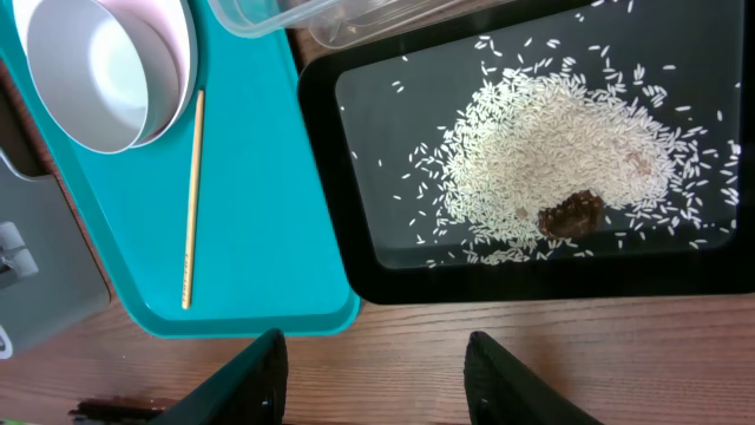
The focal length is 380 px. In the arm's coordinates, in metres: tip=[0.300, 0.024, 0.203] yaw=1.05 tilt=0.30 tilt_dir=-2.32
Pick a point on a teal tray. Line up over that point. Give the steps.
Teal tray: pixel (271, 283)
Spot straight below the gripper: (457, 163)
Error right in the image ≈ -0.170 m
Error up in the image ≈ -0.134 m
Image right, in the arm's axes = (cos(yaw), sin(yaw)) = (cos(1.05), sin(1.05)) = (0.498, 0.867)
Image up, in the arm's axes = (-sin(yaw), cos(yaw)) = (-0.867, 0.498)
Move = error right × image right + error up × image up = -0.170 × (0.498, 0.867) + (-0.134) × (-0.867, 0.498) = (0.032, -0.214) m
New position = tip + move = (0.300, 0.024) + (0.032, -0.214) = (0.332, -0.190) m
Distance to move = √(0.032² + (-0.214)²) = 0.216 m
Already lined up (within 0.02 m)? 0.216 ≥ 0.02, so no
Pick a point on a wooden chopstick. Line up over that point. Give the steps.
Wooden chopstick: pixel (201, 98)
Spot straight below the gripper: (457, 163)
Error right in the image ≈ -0.219 m
Error up in the image ≈ 0.040 m
Image right, in the arm's axes = (cos(yaw), sin(yaw)) = (cos(1.05), sin(1.05)) = (0.498, 0.867)
Image up, in the arm's axes = (-sin(yaw), cos(yaw)) = (-0.867, 0.498)
Move = error right × image right + error up × image up = -0.219 × (0.498, 0.867) + 0.040 × (-0.867, 0.498) = (-0.144, -0.170) m
New position = tip + move = (0.300, 0.024) + (-0.144, -0.170) = (0.156, -0.146) m
Distance to move = √((-0.144)² + (-0.170)²) = 0.223 m
Already lined up (within 0.02 m)? 0.223 ≥ 0.02, so no
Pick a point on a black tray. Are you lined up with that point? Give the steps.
Black tray: pixel (656, 272)
Spot straight below the gripper: (457, 163)
Error right in the image ≈ 0.138 m
Error up in the image ≈ -0.062 m
Image right, in the arm's axes = (cos(yaw), sin(yaw)) = (cos(1.05), sin(1.05)) = (0.498, 0.867)
Image up, in the arm's axes = (-sin(yaw), cos(yaw)) = (-0.867, 0.498)
Move = error right × image right + error up × image up = 0.138 × (0.498, 0.867) + (-0.062) × (-0.867, 0.498) = (0.122, 0.089) m
New position = tip + move = (0.300, 0.024) + (0.122, 0.089) = (0.422, 0.113) m
Distance to move = √(0.122² + 0.089²) = 0.151 m
Lined up (within 0.02 m)? 0.151 ≥ 0.02, so no
